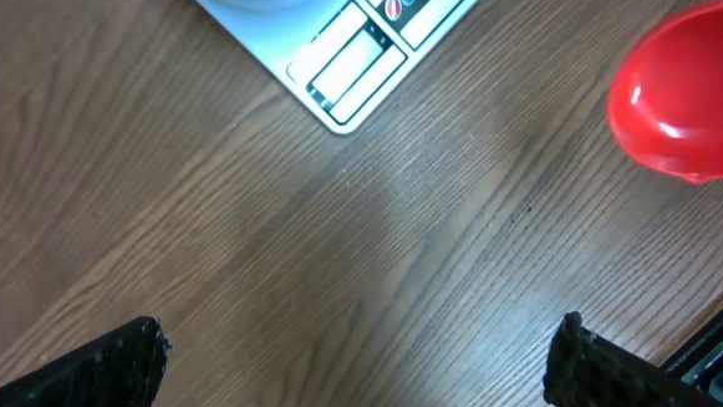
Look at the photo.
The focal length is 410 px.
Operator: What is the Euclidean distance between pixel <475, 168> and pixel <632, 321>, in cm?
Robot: 18 cm.
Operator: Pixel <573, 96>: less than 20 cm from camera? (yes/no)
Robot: No.
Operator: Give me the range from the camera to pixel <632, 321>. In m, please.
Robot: 0.32 m.
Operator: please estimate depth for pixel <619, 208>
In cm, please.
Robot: 31 cm.
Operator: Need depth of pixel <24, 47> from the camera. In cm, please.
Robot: 29 cm.
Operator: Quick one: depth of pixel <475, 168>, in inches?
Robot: 12 in.
